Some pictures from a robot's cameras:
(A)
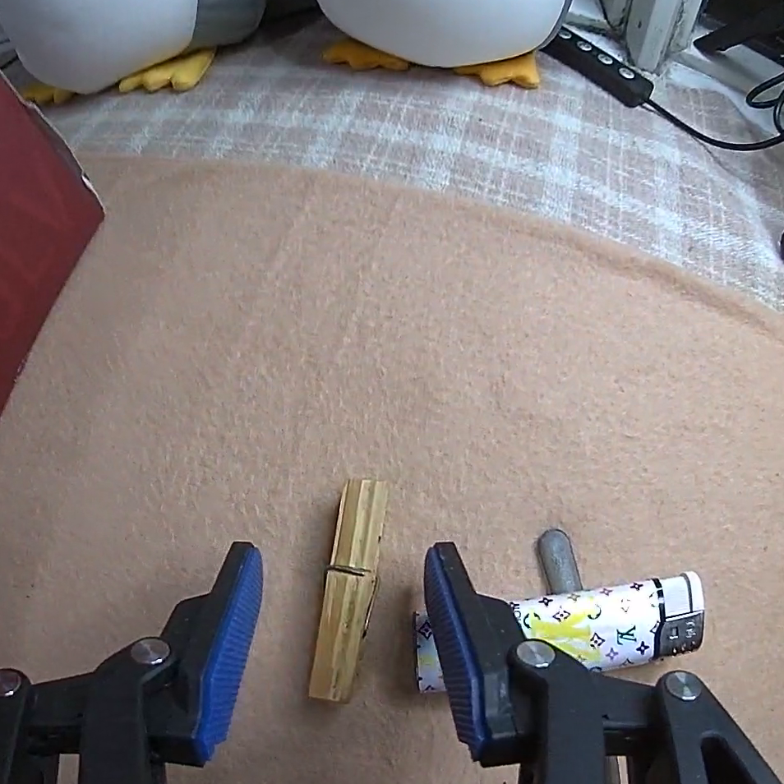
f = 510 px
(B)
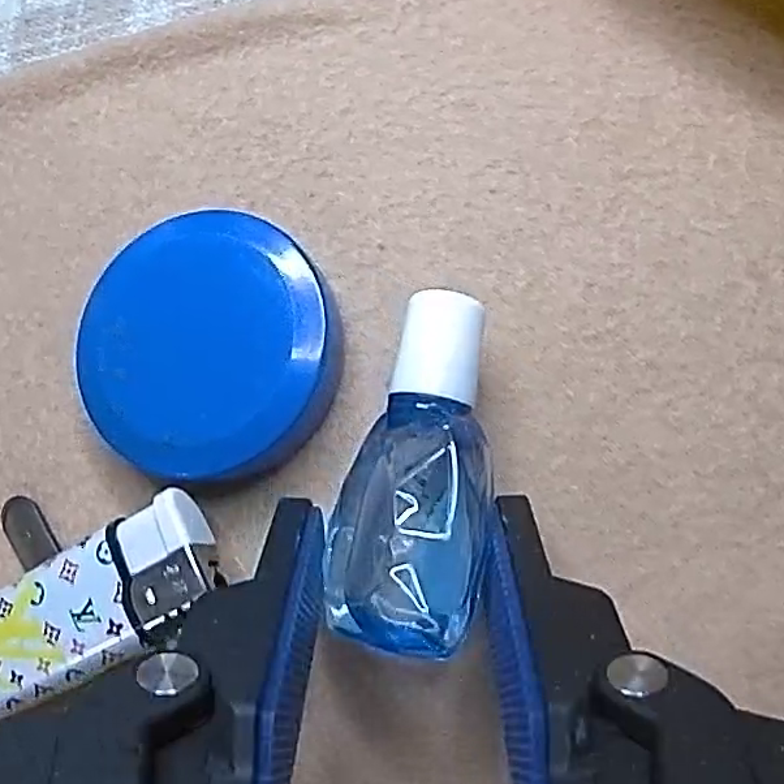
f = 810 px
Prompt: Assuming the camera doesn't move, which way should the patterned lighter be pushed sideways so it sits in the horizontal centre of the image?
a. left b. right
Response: b. right

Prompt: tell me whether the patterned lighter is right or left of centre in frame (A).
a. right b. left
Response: a. right

